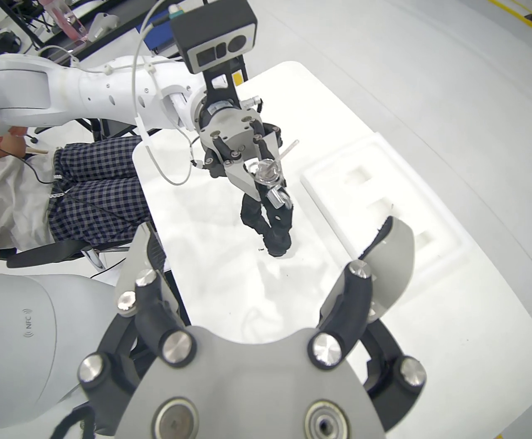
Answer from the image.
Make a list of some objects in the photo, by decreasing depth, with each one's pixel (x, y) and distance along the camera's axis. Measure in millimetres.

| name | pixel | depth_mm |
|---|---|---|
| black chair | [101, 129] | 801 |
| white foam tray | [365, 182] | 426 |

